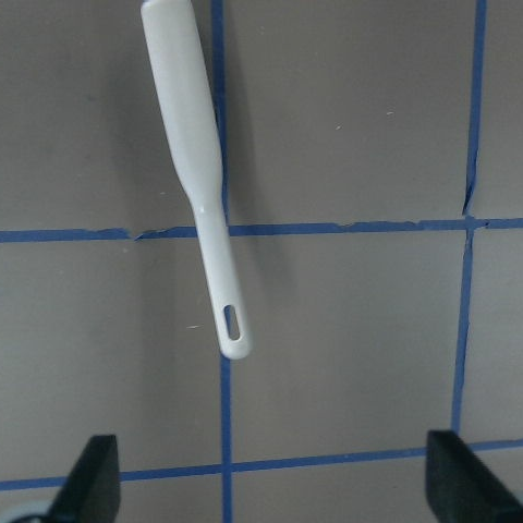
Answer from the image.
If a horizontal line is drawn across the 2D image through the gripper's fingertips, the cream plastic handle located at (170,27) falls above it.
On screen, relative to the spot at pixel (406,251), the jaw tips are lower.
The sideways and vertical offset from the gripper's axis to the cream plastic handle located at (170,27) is 5.7cm left and 20.8cm up.
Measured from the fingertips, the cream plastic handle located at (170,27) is 31.1cm away.
